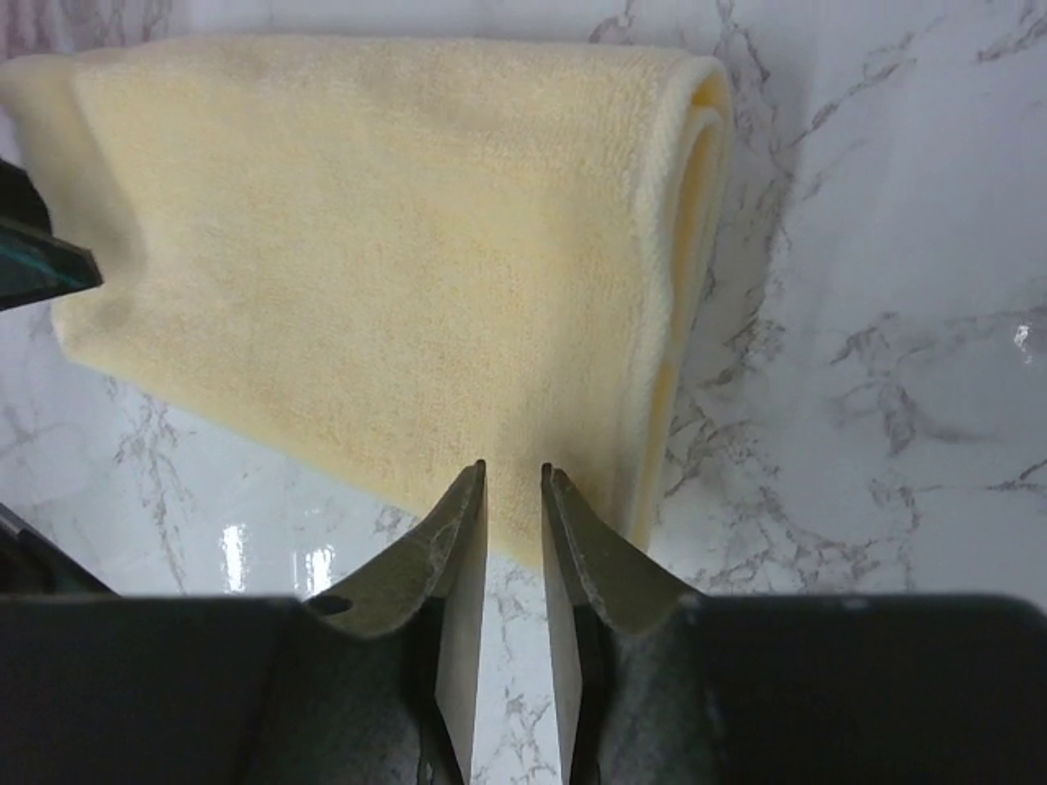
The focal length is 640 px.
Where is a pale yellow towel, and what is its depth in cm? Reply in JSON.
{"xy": [409, 260], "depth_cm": 16.3}
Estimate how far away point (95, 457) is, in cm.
34.0
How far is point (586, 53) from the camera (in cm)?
12.4
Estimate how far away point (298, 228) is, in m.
0.182
